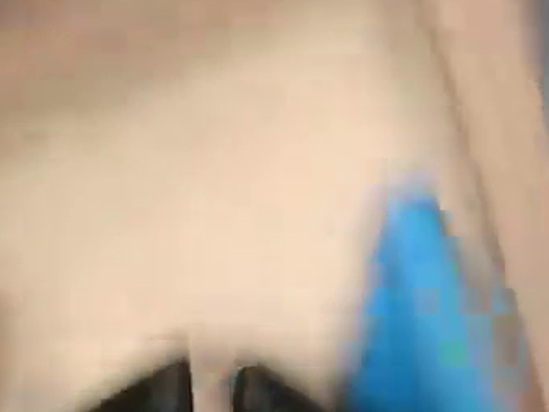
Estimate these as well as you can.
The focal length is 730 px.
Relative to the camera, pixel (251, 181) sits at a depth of 10.6 cm.
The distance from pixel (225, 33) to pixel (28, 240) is 4.4 cm.
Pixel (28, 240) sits 11.1 cm from the camera.
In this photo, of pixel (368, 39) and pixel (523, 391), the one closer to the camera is pixel (368, 39).
